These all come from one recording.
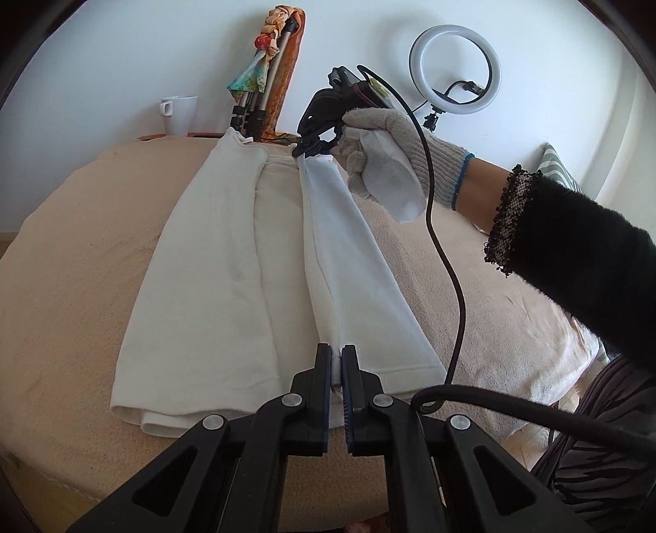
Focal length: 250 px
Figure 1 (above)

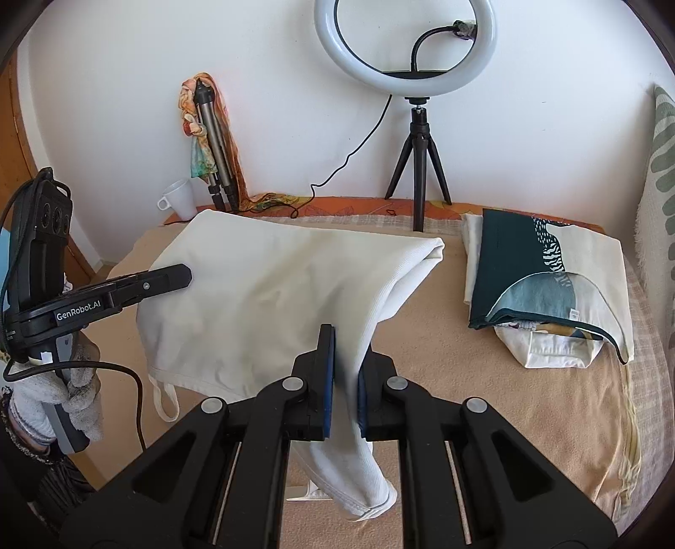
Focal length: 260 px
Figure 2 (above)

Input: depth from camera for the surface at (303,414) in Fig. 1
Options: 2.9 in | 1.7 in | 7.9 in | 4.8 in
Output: 2.9 in
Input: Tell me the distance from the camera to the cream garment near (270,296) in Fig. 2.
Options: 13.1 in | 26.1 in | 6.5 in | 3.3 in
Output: 6.5 in
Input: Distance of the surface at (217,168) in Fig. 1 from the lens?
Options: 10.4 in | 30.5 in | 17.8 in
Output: 10.4 in
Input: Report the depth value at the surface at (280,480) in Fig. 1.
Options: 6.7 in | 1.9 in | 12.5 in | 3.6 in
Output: 1.9 in
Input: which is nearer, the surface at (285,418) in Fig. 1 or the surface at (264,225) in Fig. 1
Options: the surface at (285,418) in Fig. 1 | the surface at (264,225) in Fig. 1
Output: the surface at (285,418) in Fig. 1
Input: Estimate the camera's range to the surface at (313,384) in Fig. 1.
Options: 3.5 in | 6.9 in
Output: 3.5 in
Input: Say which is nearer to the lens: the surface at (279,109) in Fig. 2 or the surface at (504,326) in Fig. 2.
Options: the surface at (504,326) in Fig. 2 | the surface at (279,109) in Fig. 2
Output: the surface at (504,326) in Fig. 2
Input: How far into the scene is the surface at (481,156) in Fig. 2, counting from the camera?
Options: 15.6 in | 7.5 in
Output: 15.6 in
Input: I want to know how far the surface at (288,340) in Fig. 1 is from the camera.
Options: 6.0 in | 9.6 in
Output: 6.0 in
